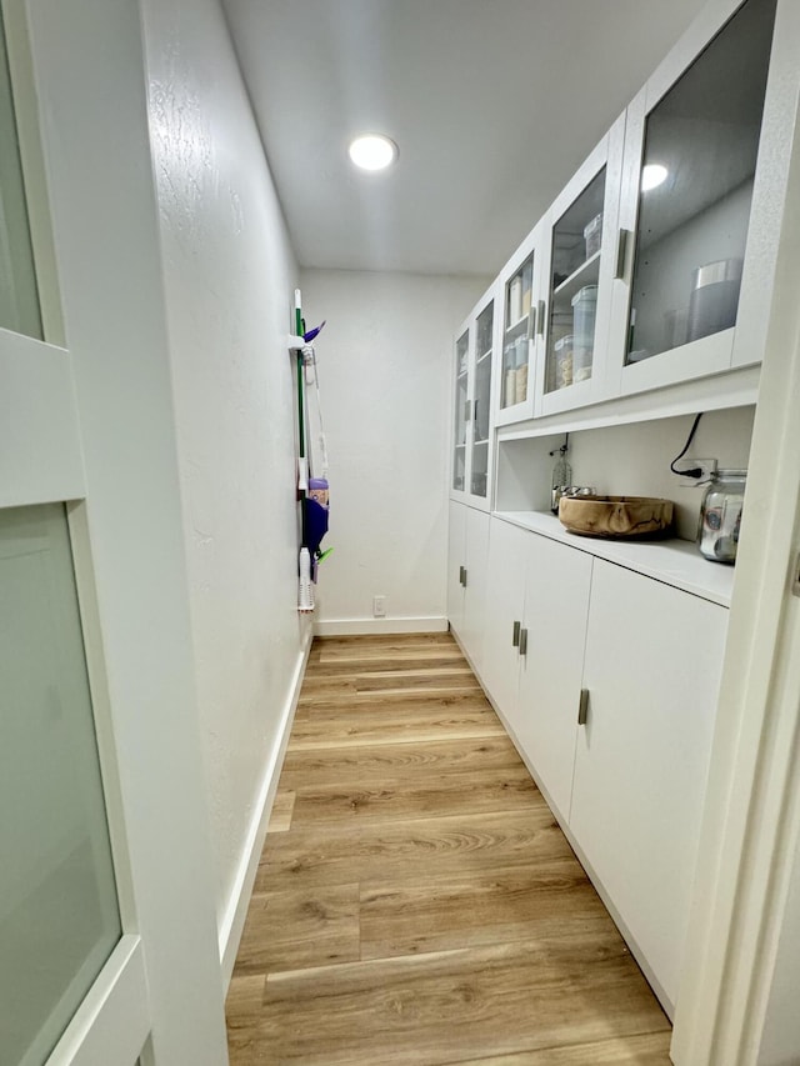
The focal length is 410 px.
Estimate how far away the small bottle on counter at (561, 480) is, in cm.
183.6
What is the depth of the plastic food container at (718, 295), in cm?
79.4
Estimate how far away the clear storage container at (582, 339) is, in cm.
119.7
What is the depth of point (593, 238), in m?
1.14
